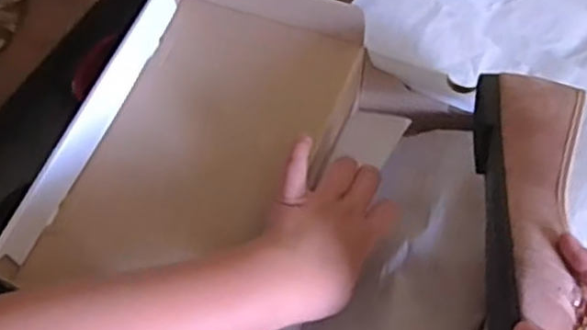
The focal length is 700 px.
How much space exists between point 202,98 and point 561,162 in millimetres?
279

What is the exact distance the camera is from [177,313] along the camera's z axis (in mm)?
386

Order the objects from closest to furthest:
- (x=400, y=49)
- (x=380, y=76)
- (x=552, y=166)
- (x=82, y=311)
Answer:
(x=82, y=311) → (x=552, y=166) → (x=380, y=76) → (x=400, y=49)

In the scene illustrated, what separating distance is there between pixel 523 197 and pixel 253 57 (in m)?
0.267

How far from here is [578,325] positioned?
379 mm

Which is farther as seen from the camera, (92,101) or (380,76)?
(380,76)

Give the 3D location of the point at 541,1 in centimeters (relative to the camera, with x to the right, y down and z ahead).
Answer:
(23.8, -15.6, 68.5)

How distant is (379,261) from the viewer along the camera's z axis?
526 millimetres

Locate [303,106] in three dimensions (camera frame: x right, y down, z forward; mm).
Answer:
(8, -45, 551)

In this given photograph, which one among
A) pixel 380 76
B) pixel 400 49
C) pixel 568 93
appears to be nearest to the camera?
pixel 568 93

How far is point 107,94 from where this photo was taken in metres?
0.534

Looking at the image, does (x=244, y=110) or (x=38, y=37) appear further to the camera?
(x=38, y=37)

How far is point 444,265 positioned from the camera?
51.2cm

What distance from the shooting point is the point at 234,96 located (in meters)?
0.562

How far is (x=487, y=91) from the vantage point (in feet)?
1.578

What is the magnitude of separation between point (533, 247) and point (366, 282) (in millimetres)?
172

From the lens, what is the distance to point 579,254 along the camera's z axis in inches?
14.36

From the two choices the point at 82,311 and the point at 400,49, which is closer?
the point at 82,311

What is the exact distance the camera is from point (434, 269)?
512 mm

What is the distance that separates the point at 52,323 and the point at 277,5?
33.4 centimetres

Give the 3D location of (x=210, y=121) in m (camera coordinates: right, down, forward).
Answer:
(-0.065, -0.033, 0.552)

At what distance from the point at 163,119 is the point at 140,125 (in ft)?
0.064

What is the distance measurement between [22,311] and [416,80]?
0.376 metres
